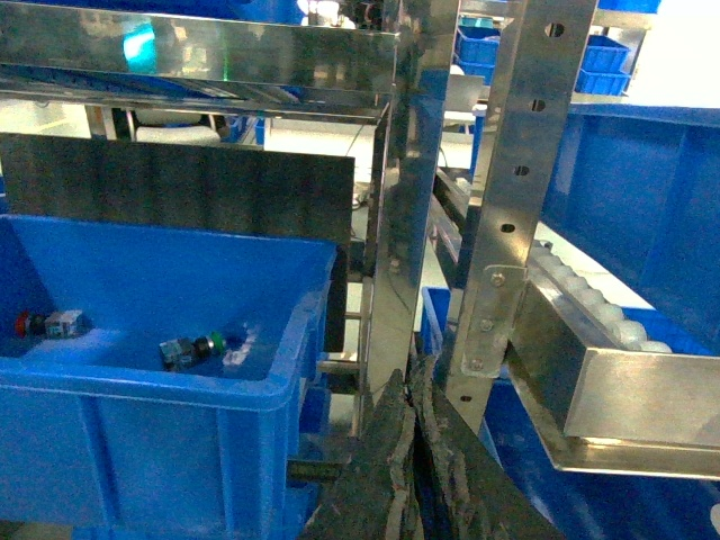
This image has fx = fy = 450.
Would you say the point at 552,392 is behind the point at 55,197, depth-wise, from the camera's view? no
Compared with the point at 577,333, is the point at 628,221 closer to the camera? no
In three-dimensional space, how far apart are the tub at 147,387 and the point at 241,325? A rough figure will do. 36 cm
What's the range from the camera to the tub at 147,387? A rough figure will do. 29 cm
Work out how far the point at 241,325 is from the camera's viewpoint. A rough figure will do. 64 cm
